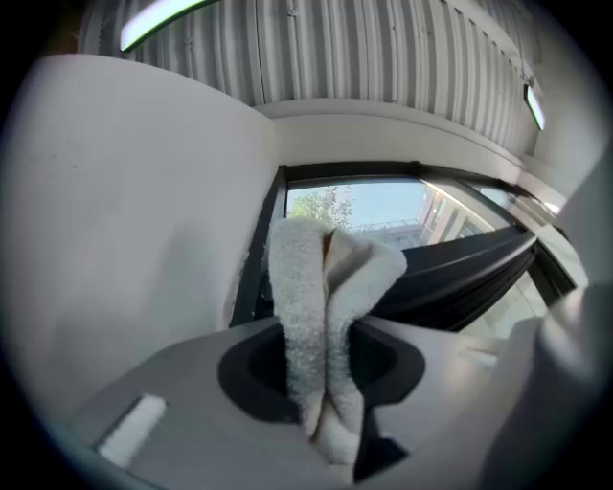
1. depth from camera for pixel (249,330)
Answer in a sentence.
Pixel (249,330) has a depth from the camera of 2.8 inches.
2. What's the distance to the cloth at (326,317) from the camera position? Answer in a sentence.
The depth of the cloth at (326,317) is 3.2 inches.
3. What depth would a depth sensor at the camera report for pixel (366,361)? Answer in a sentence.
Along the camera's viewing axis, pixel (366,361) is 2.6 inches out.
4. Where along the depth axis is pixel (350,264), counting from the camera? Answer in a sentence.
The photo places pixel (350,264) at a depth of 3.9 inches.
